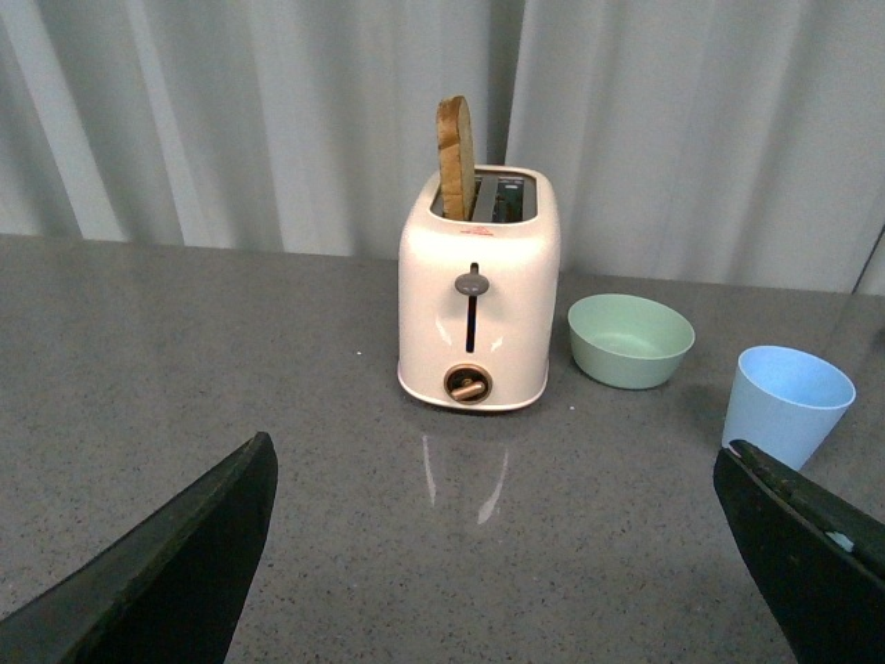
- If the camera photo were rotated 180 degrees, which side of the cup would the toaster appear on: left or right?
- right
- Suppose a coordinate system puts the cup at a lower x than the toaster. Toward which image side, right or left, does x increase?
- left
